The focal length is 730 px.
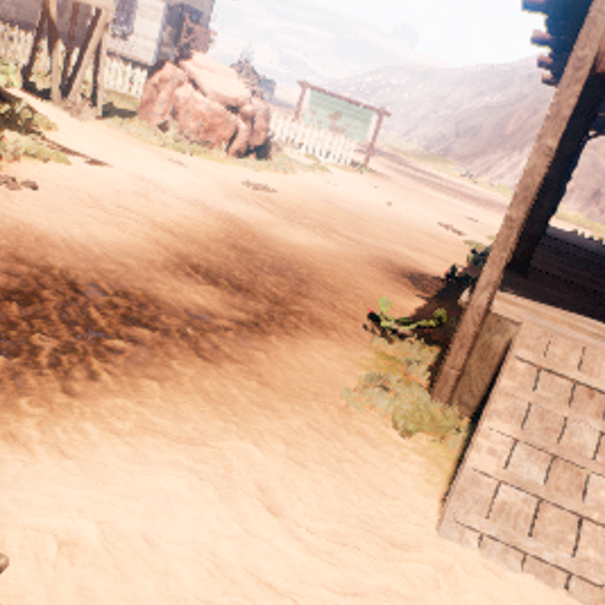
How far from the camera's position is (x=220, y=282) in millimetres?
8036

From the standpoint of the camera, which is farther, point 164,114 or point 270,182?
point 164,114

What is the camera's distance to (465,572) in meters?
3.91

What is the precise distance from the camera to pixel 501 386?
17.6 feet

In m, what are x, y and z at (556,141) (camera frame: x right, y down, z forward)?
(1.91, -1.16, 5.57)

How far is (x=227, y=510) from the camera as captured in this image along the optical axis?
3797mm

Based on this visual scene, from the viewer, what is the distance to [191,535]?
3.51 meters

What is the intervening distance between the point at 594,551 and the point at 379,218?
13.3 meters

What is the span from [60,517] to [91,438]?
2.73 feet

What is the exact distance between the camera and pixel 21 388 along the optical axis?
4.46 m

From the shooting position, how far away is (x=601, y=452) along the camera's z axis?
4966 millimetres

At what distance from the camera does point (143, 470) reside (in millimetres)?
3968

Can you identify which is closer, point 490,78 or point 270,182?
point 270,182

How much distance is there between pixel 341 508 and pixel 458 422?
2174mm

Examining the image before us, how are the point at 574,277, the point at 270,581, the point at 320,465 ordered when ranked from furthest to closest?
1. the point at 574,277
2. the point at 320,465
3. the point at 270,581

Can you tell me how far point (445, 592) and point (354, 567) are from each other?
0.51 meters

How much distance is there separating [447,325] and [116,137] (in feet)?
32.1

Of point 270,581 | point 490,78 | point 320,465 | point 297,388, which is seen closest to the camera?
point 270,581

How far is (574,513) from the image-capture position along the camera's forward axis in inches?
176

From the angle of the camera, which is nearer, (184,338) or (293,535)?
(293,535)

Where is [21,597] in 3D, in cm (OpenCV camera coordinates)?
(-112, 119, 280)

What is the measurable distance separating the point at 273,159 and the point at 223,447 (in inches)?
667

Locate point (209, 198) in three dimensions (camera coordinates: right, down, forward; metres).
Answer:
(-1.55, -1.66, 12.70)
